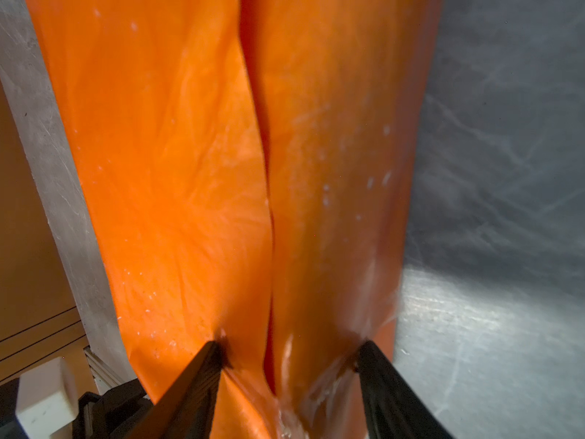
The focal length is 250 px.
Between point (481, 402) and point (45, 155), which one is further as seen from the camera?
point (45, 155)

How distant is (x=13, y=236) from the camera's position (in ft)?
1.582

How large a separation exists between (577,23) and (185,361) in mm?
181

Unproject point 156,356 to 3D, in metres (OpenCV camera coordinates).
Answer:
(-0.071, 0.066, 0.129)

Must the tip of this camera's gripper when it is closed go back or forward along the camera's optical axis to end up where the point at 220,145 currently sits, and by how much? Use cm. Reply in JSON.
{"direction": "back", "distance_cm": 3.2}

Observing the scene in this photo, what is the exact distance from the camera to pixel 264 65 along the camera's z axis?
0.175ft

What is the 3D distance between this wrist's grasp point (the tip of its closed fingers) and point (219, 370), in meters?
0.028

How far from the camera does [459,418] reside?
0.127m

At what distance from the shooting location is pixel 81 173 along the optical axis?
120 millimetres

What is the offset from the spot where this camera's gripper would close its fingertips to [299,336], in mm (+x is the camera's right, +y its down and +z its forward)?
(3, -16, -22)

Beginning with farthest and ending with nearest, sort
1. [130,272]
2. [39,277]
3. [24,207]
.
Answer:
1. [39,277]
2. [24,207]
3. [130,272]

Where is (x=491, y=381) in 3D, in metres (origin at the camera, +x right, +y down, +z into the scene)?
(0.090, 0.068, 0.114)

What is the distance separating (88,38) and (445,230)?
0.501 feet

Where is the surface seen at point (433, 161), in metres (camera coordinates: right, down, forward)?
(0.059, -0.023, 0.104)

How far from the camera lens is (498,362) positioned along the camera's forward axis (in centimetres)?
11.0

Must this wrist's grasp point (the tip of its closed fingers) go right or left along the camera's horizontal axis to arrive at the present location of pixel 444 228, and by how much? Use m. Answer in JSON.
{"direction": "right", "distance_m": 0.067}

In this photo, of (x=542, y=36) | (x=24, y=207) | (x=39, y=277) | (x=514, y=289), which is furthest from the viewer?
(x=39, y=277)

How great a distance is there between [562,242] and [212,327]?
0.131m

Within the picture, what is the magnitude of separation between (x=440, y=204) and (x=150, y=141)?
11.5 cm

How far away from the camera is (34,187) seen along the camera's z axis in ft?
1.611

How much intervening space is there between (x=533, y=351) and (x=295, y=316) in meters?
0.103

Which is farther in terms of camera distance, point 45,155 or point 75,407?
point 45,155

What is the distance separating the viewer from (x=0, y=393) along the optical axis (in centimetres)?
15.1

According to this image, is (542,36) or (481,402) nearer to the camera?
(542,36)

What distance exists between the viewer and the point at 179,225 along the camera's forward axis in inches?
3.39

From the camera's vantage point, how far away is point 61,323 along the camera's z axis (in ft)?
1.879

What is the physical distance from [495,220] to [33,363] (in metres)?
0.844
